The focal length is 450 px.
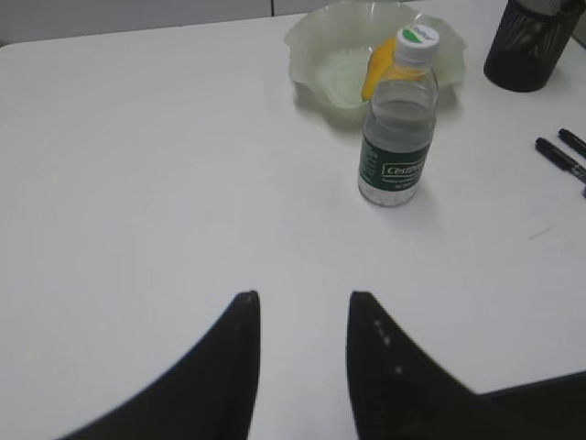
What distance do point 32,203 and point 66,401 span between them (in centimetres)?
20.9

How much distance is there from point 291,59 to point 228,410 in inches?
19.25

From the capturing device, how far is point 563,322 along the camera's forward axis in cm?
36.7

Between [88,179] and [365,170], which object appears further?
[88,179]

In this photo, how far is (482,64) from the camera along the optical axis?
0.59 metres

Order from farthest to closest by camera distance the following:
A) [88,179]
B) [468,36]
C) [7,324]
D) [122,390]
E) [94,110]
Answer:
[468,36] → [94,110] → [88,179] → [7,324] → [122,390]

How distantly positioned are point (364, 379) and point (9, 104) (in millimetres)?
600

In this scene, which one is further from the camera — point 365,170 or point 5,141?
point 5,141

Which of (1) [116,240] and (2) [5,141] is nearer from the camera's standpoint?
(1) [116,240]

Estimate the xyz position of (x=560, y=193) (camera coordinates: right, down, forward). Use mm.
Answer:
(267, -10, 452)

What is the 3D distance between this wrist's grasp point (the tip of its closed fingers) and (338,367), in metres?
0.24

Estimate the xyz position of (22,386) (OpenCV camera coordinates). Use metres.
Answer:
(-0.202, 0.136, 0.339)

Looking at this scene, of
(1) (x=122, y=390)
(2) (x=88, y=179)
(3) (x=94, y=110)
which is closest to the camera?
(1) (x=122, y=390)

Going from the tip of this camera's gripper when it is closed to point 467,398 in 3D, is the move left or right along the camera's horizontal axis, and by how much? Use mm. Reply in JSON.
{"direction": "right", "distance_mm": 25}

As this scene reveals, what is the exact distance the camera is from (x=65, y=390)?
1.107ft

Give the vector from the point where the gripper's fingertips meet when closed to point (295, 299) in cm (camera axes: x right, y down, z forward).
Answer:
(-0.1, 4.5, 26.0)

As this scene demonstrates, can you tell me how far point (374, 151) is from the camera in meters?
0.39

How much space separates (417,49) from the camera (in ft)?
1.07

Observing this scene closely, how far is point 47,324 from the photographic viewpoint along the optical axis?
37.0cm

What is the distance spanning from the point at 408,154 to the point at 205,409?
0.34 metres

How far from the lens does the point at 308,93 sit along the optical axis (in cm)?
55.8

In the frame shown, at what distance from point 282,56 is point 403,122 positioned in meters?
0.30

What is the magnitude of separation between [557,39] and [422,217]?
26.6cm

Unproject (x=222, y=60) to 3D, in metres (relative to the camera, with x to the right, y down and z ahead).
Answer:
(-0.094, -0.193, 0.606)

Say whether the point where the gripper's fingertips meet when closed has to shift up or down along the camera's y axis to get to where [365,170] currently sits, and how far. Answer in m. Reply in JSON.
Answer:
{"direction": "up", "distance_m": 0.066}

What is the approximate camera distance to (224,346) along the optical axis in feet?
0.29

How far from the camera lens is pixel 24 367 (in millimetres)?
348
